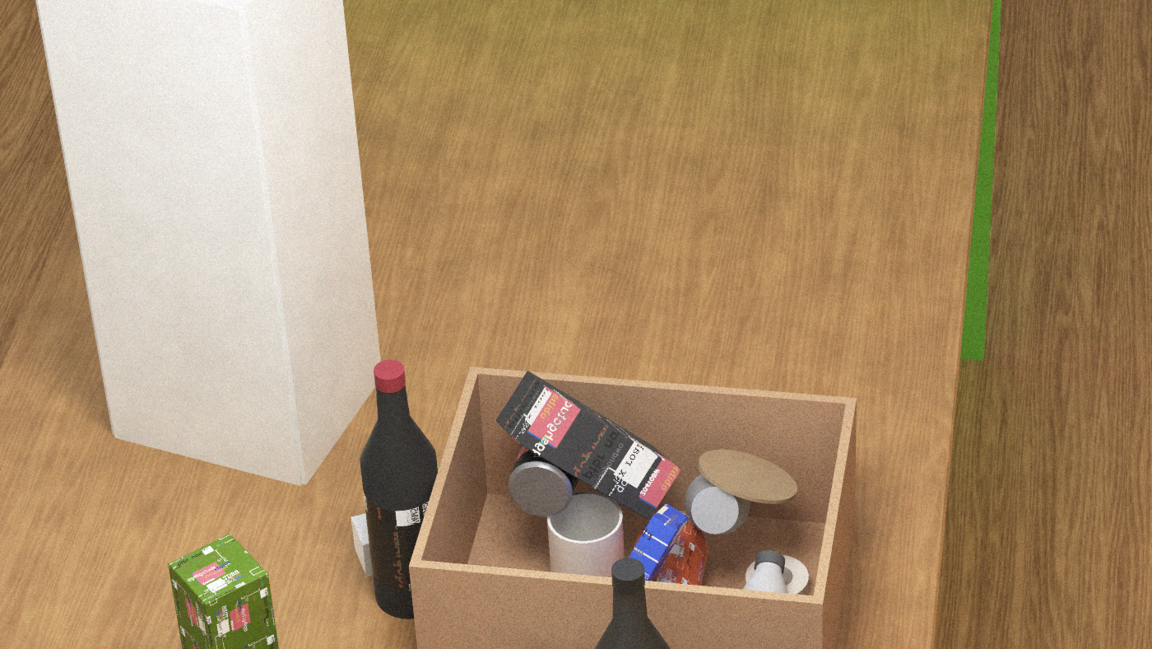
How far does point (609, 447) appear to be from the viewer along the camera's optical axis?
10.593ft

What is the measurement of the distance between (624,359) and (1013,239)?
1321 millimetres

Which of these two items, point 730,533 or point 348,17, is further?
point 348,17

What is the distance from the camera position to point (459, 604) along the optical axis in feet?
10.305

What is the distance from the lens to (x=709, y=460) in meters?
3.262

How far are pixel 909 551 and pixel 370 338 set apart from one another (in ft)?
2.106

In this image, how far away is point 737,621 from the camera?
3.090 meters

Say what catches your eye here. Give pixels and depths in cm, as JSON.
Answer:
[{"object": "bottle", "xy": [395, 489], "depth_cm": 319.4}, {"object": "box", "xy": [659, 539], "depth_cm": 313.7}]

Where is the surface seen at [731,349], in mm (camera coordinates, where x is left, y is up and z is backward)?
(-174, -28, -3616)

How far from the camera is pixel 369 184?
388.4 centimetres

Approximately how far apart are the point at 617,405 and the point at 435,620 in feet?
1.057

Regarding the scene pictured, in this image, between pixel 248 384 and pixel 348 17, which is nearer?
pixel 248 384

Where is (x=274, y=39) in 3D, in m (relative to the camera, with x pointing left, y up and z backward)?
(0.294, 0.278, -3.159)

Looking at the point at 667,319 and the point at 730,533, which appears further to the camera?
the point at 667,319

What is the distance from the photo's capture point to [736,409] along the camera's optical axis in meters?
3.308

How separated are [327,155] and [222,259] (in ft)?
0.502

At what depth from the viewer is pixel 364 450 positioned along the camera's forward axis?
320.7cm

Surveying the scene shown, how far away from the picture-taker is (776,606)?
3069 millimetres
